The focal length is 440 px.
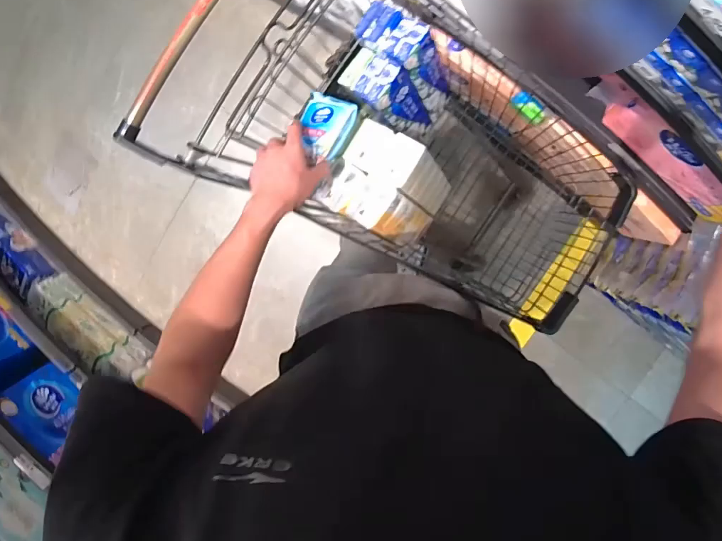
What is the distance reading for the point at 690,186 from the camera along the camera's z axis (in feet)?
2.443

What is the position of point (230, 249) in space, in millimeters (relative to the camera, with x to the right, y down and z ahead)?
(-140, -21, 458)

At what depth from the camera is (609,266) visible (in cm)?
125.9

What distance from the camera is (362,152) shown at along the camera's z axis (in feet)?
2.157

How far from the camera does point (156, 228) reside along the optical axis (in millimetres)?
1436

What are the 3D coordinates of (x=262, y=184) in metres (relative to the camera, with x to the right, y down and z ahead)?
(-0.119, -0.102, 0.510)

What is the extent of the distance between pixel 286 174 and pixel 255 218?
2.64 inches

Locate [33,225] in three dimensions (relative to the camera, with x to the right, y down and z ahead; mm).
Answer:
(-1353, -161, 1423)

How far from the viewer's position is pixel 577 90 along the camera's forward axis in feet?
2.730

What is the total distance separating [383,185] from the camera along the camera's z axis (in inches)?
25.82

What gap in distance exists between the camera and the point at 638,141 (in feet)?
2.551

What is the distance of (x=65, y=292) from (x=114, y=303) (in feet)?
0.663

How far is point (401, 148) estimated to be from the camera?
25.29 inches

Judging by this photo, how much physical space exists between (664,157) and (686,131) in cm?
22.7

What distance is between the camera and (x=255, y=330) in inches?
56.33
